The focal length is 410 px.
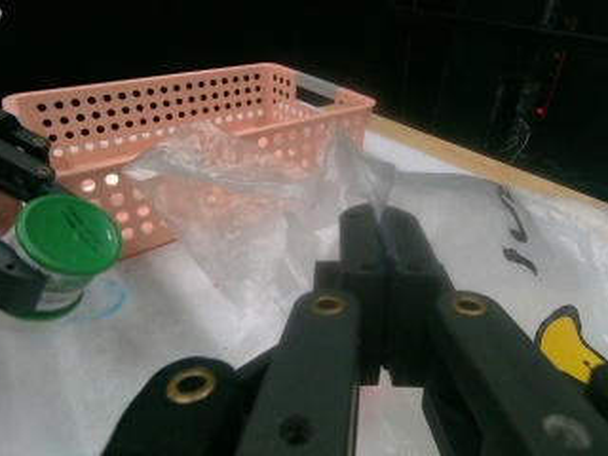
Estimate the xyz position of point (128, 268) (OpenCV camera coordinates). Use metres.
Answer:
(-0.131, 0.031, 0.324)

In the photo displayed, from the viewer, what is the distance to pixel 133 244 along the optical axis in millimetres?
332

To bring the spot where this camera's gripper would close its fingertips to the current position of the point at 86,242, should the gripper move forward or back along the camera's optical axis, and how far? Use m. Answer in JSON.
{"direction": "forward", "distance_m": 0.068}

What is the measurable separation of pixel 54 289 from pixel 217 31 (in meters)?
1.24

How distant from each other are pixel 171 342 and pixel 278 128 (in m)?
0.19

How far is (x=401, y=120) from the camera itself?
1.53 metres

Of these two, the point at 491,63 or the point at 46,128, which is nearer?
the point at 46,128

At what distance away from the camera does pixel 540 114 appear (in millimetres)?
1775

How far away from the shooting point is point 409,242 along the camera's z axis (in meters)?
0.09

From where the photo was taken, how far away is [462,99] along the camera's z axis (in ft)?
4.91

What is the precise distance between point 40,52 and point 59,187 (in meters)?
0.91

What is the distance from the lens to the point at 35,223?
6.67 inches

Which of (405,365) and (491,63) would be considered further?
(491,63)

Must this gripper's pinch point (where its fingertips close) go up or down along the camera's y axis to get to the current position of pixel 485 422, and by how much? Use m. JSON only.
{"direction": "down", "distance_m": 0.019}

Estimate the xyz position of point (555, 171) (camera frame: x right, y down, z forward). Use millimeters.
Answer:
(1141, -255, 1770)

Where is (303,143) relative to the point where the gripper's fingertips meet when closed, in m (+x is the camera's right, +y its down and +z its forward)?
(-0.019, -0.084, 0.267)

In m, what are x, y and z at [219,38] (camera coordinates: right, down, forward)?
(-0.249, -0.566, 1.257)

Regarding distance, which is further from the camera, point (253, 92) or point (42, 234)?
point (253, 92)

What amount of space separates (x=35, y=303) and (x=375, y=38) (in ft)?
4.87

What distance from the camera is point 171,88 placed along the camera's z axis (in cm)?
49.5

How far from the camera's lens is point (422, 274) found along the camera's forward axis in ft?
0.26

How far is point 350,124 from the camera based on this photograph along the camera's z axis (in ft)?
1.31

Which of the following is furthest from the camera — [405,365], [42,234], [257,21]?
[257,21]

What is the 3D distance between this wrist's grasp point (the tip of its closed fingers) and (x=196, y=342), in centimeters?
18.3

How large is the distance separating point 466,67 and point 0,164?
1.51m

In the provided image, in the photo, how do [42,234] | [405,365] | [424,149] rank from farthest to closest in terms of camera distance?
1. [424,149]
2. [42,234]
3. [405,365]

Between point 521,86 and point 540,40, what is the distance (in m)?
0.89
